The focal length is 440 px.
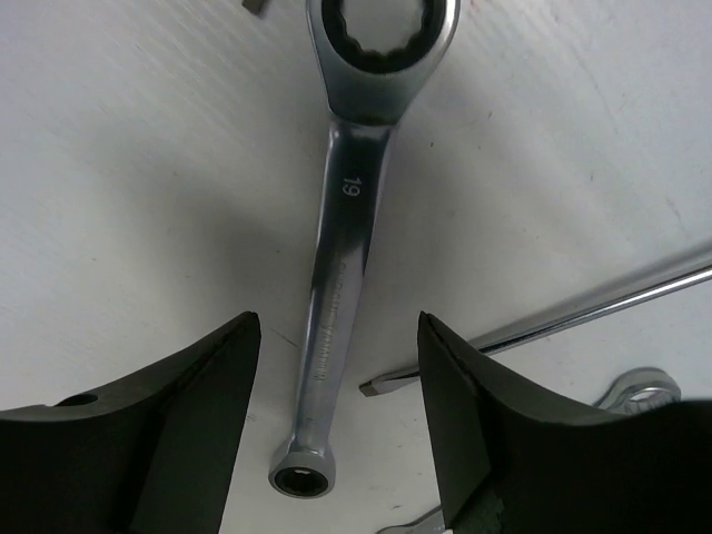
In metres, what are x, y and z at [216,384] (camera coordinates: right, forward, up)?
(-0.033, 0.102, -0.026)

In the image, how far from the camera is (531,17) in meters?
0.108

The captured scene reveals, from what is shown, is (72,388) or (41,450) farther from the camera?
(72,388)

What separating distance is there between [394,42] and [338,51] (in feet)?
0.053

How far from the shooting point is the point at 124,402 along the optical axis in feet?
0.238

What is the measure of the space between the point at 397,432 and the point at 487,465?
0.459 feet

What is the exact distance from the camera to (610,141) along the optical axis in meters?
0.124

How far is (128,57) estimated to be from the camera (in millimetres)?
119

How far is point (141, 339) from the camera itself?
17.9 cm

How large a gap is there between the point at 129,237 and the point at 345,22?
0.101 metres

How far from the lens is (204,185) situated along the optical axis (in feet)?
0.456

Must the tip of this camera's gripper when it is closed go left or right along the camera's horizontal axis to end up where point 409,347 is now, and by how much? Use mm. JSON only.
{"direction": "right", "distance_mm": 28}

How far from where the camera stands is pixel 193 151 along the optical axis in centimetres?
13.3

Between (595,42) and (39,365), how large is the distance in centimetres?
24.0

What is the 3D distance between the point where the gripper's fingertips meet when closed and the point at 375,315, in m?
0.021

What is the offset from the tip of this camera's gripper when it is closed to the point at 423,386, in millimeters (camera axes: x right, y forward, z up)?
(27, -16, -18)

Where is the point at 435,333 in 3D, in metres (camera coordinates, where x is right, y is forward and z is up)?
(0.022, 0.120, -0.016)

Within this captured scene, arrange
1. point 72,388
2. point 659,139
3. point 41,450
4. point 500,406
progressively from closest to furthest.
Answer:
1. point 41,450
2. point 500,406
3. point 659,139
4. point 72,388

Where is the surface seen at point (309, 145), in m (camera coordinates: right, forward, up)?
(-0.014, 0.130, 0.038)

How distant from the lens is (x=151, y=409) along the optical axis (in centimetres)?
7.1

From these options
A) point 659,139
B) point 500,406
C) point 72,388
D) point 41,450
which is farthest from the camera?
point 72,388

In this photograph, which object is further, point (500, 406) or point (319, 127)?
point (319, 127)

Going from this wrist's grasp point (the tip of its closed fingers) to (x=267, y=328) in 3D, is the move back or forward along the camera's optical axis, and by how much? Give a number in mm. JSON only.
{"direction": "forward", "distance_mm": 22}

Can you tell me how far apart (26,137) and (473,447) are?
0.503ft

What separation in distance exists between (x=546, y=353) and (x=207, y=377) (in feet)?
0.431

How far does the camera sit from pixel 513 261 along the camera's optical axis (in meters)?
0.148

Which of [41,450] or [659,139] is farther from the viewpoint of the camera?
[659,139]
